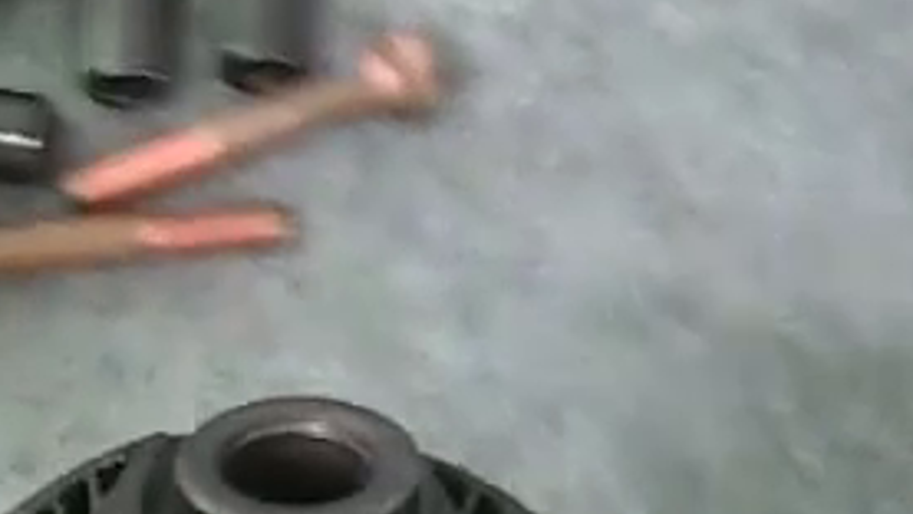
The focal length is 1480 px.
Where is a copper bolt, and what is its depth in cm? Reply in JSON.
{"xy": [400, 84], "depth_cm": 28.4}
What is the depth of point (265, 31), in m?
0.284
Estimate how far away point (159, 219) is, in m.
0.279
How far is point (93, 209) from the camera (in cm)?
28.5
